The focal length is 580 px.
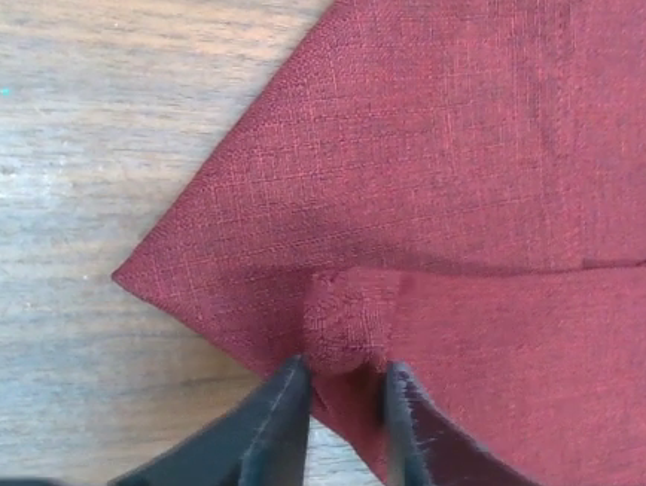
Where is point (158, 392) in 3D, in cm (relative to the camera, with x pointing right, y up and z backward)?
(-5.0, -4.6, -18.1)

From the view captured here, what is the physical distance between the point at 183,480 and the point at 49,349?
116 mm

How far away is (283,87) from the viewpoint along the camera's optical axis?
6.99 inches

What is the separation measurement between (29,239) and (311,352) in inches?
3.45

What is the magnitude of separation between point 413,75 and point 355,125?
0.088 feet

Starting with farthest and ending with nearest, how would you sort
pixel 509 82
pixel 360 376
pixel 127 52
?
pixel 509 82
pixel 127 52
pixel 360 376

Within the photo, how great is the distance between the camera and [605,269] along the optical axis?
0.696ft

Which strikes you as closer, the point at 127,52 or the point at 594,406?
the point at 127,52

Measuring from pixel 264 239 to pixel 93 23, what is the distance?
0.08m

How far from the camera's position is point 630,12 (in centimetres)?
21.3

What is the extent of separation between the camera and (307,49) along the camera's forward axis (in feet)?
0.58

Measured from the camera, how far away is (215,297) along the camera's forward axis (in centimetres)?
17.0

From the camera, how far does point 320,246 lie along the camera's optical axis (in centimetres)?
18.2

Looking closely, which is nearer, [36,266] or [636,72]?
[36,266]

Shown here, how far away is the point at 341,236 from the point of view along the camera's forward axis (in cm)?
18.6

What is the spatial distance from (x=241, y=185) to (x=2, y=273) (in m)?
0.07

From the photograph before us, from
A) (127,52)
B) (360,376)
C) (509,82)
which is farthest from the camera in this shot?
(509,82)

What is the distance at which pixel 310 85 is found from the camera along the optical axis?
7.02 inches

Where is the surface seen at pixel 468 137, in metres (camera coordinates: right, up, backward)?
(0.050, 0.036, -0.200)

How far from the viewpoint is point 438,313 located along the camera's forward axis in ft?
0.61

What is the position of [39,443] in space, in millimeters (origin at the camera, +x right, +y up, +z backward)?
(-83, -59, -174)

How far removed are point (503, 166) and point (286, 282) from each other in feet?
0.29

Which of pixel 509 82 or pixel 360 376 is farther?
pixel 509 82
